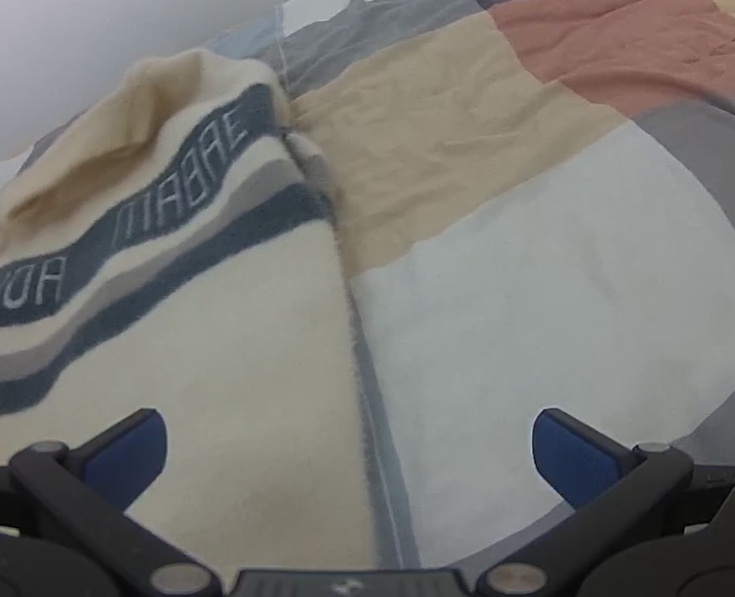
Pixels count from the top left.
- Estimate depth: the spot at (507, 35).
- roughly 45.2 centimeters
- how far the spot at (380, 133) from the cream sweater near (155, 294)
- roughly 20.1 centimeters
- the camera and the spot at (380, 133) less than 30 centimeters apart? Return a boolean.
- false
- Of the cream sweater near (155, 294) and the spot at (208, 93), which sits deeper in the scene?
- the spot at (208, 93)
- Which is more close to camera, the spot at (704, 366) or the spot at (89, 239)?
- the spot at (704, 366)
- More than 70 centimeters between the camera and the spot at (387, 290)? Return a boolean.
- false
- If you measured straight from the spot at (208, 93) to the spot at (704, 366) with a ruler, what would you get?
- roughly 46.1 centimeters
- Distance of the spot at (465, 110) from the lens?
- roughly 40.2 centimeters
